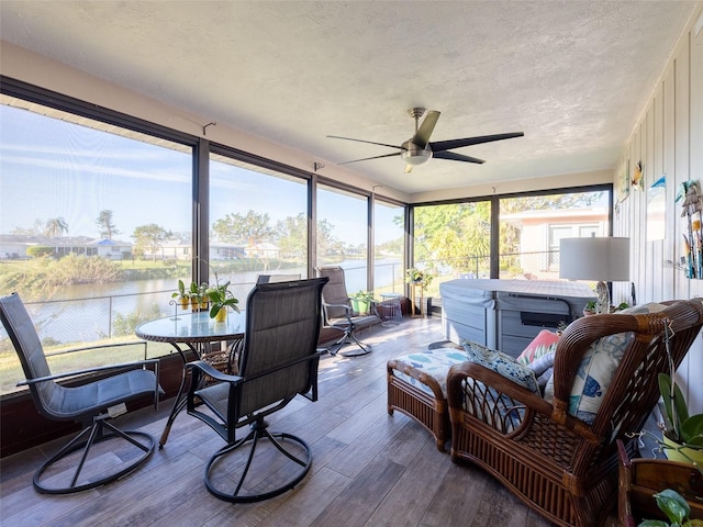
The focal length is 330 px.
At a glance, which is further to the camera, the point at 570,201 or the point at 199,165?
the point at 570,201

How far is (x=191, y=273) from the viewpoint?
10.2ft

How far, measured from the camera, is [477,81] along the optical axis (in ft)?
8.09

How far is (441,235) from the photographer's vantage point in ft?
21.8

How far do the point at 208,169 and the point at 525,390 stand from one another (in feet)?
10.4

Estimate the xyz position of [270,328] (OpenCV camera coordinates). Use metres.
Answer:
(-0.40, 0.33, 1.64)

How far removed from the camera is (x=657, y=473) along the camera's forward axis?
1.04 m

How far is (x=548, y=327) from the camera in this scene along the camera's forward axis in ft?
10.2

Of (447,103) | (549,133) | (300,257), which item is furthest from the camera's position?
(300,257)

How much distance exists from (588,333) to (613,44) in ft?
6.47

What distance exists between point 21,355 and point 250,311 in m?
1.14

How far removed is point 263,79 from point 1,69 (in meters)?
1.58

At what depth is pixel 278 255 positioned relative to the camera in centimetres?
411

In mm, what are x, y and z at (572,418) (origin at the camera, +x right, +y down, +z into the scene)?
(920, 646, 1367)

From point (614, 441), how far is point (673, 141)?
6.16ft

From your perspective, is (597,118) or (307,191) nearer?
(597,118)

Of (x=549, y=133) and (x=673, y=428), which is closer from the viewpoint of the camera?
(x=673, y=428)

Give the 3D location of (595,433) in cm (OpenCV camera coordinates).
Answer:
(98, 68, 132)

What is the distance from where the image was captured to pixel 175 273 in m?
3.03

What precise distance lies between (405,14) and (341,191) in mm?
3449

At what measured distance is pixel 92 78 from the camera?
2.44 metres

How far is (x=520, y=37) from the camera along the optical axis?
6.48ft

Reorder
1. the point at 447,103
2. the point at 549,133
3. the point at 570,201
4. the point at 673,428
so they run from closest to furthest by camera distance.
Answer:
the point at 673,428 < the point at 447,103 < the point at 549,133 < the point at 570,201
